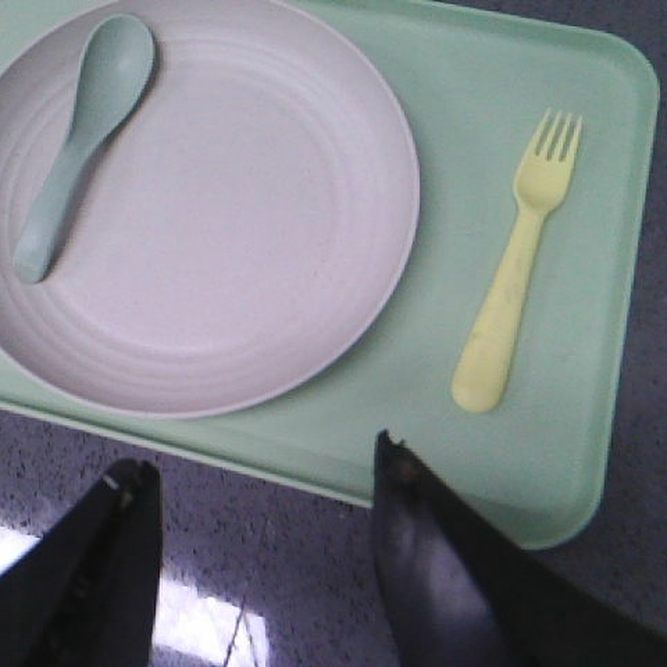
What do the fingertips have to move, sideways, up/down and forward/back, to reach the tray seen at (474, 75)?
Looks like 11.3 cm to the right, 6.3 cm up and 28.8 cm forward.

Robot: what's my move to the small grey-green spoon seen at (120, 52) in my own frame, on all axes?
7.3 cm to the left, 7.5 cm up and 28.7 cm forward, gripper frame.

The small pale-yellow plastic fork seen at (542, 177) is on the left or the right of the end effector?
Right, as far as I can tell.

